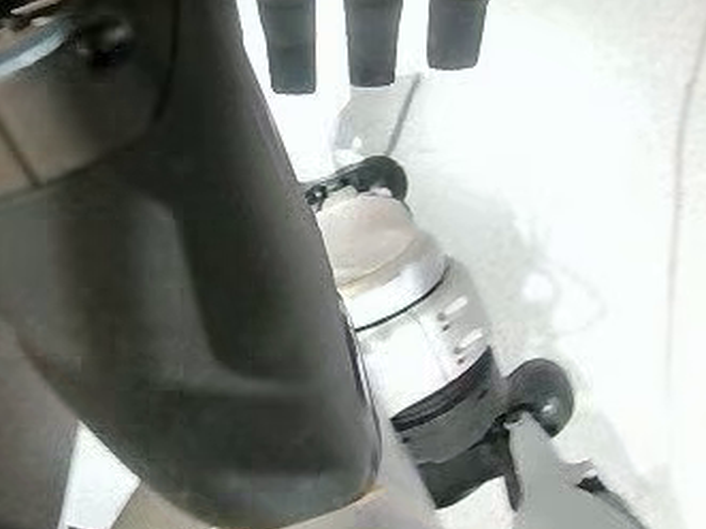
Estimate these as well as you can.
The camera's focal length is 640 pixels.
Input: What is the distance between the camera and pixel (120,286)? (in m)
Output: Pixel (120,286) sits 0.065 m from the camera.
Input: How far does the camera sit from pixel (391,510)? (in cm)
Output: Along the camera's viewing axis, pixel (391,510) is 17.9 cm out.
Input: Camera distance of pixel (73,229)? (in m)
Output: From where the picture was taken, pixel (73,229) is about 0.059 m away.
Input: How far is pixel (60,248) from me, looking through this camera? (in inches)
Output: The estimated depth of pixel (60,248) from the camera is 2.3 in.
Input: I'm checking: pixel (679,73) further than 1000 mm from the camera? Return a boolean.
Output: False
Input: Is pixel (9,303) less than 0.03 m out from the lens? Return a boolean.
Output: False
